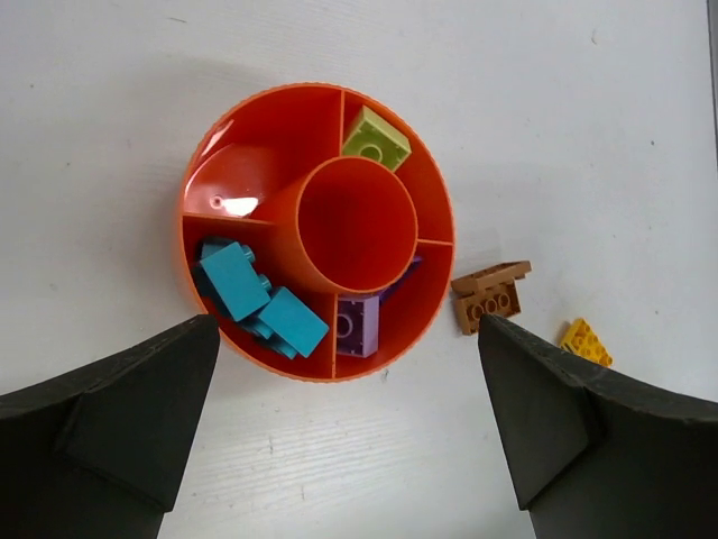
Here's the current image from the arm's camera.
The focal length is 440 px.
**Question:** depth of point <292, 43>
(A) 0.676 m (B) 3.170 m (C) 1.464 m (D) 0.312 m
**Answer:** (D) 0.312 m

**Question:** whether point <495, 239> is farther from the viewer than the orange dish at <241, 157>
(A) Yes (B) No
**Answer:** (A) Yes

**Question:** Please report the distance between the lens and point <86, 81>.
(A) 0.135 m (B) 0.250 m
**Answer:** (B) 0.250 m

